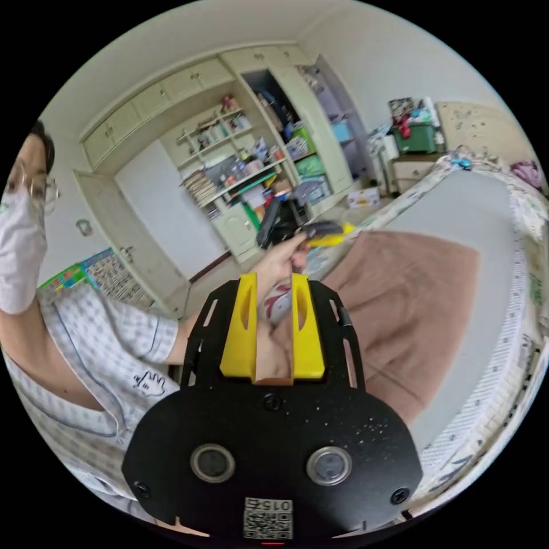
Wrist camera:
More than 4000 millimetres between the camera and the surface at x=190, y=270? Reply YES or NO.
NO
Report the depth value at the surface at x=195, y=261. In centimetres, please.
273.7 centimetres
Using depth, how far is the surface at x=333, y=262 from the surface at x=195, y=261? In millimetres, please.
2811 millimetres
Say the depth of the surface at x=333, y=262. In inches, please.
18.2 inches
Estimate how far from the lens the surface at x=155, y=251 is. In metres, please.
2.114 metres
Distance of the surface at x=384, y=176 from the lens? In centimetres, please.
160.8 centimetres
